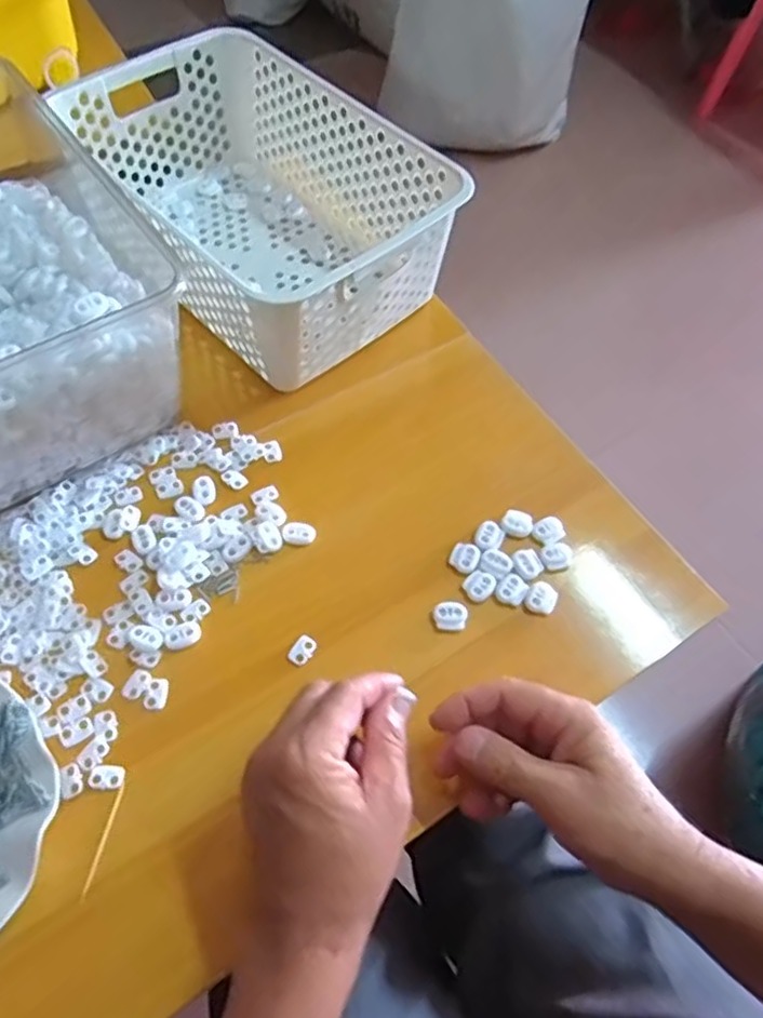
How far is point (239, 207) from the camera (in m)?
0.53
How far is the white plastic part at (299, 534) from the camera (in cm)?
48.9
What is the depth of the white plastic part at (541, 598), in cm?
47.1
